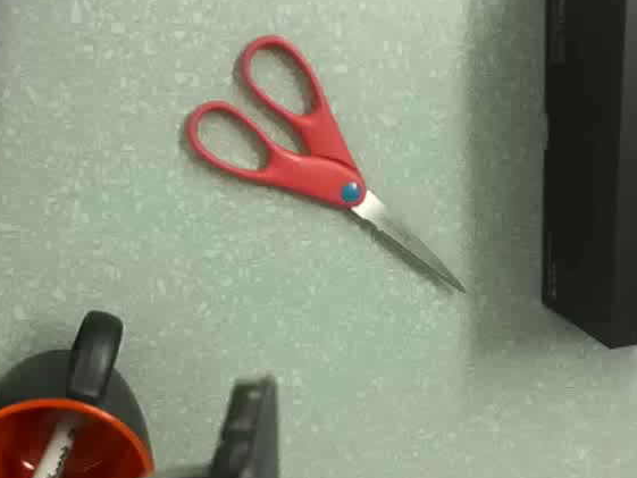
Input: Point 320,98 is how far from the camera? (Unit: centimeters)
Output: It's about 42.2 centimeters away.
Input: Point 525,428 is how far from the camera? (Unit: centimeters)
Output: Maybe 49.7 centimeters.
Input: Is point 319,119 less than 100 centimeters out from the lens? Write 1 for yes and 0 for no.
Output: 1
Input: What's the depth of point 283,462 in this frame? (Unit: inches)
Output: 18.5 inches, roughly.
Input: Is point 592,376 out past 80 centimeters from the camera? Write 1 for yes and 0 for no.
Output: 0
